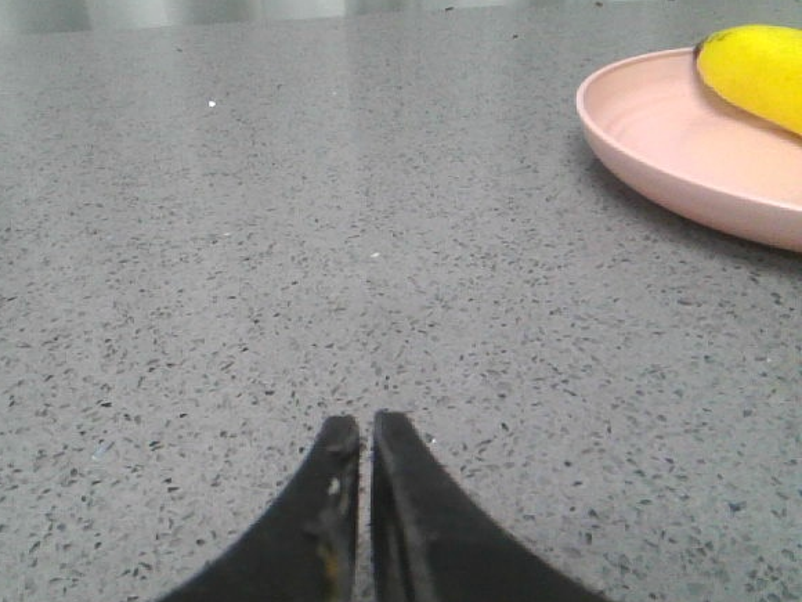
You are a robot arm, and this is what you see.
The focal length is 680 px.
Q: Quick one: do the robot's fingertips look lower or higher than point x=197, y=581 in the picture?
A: The robot's fingertips are higher in the picture.
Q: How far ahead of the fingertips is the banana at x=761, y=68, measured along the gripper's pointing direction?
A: 24.1 cm from the fingertips.
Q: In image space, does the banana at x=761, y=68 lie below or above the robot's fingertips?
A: In the 2D image, the banana at x=761, y=68 is above the robot's fingertips.
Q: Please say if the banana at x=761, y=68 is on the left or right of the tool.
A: Right, as far as I can tell.
